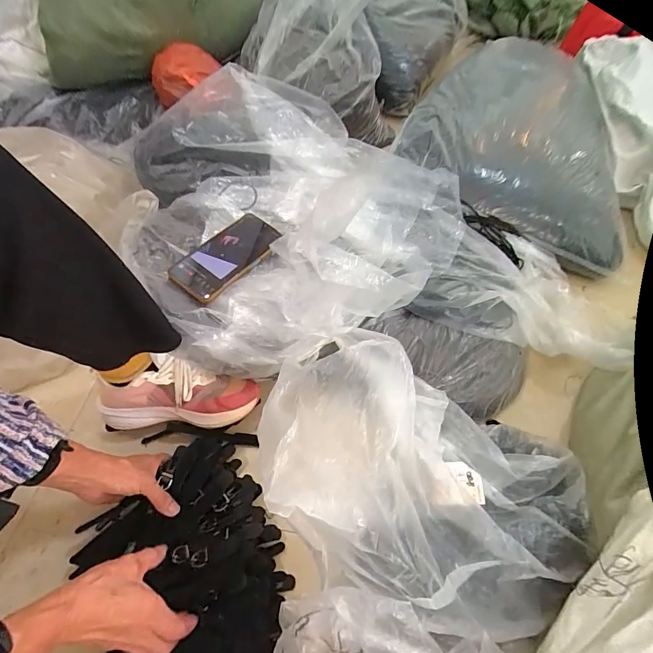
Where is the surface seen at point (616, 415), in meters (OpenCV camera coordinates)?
(0.432, 0.133, 0.554)

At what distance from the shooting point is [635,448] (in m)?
0.49

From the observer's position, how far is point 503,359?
22.90 inches

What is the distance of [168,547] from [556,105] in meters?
1.15

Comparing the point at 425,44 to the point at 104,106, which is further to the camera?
the point at 425,44

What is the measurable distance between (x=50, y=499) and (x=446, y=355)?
1.980ft

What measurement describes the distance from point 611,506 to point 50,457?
2.128 feet

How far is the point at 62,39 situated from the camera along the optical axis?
35.18 inches

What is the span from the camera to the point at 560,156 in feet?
2.59

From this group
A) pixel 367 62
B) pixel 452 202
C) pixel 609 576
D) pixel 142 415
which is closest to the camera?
pixel 609 576

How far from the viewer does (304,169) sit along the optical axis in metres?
0.67

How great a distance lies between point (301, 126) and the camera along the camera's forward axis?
68.6 centimetres

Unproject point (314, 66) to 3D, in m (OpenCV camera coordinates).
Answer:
(-0.026, -0.563, 0.804)

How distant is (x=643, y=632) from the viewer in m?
0.35

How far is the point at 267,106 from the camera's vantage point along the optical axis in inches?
28.09

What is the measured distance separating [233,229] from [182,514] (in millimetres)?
389

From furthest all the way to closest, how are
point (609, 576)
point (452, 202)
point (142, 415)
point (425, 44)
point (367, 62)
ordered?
point (425, 44) > point (367, 62) > point (452, 202) > point (142, 415) > point (609, 576)

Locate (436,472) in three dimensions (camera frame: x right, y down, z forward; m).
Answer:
(0.137, 0.181, 0.462)

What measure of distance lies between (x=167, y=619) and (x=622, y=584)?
18.16 inches

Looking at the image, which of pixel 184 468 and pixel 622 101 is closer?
pixel 184 468

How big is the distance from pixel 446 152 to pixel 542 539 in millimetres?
661

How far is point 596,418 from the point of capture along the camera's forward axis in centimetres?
58.2

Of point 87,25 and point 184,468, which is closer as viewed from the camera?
point 184,468
